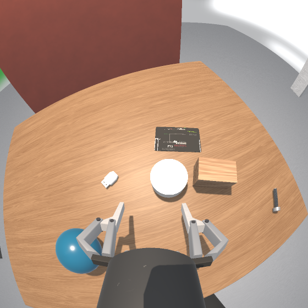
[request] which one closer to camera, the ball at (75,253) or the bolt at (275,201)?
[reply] the ball
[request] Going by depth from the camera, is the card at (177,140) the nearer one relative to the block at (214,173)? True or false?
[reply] false
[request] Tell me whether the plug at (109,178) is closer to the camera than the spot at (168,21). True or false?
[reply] true
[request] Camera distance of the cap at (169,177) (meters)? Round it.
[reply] 0.21 meters
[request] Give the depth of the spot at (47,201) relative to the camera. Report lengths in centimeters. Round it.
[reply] 22 centimeters
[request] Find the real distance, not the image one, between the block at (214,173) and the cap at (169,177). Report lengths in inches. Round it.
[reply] 3 inches
